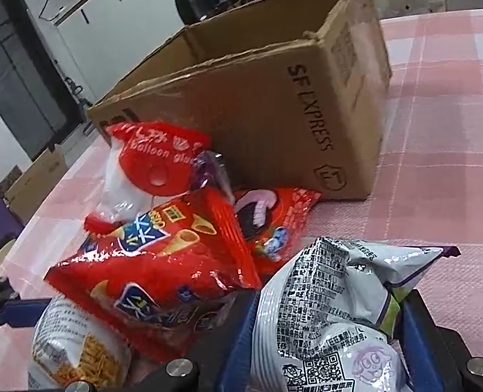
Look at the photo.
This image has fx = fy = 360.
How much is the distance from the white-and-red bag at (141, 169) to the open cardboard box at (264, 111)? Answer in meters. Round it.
0.08 meters

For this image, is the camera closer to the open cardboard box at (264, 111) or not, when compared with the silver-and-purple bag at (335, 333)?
no

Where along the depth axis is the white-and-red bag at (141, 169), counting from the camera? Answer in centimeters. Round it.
21 centimeters

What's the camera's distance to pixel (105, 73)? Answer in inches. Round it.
111 inches

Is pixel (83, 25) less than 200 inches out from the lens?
yes

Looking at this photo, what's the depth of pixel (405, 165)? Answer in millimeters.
242 millimeters

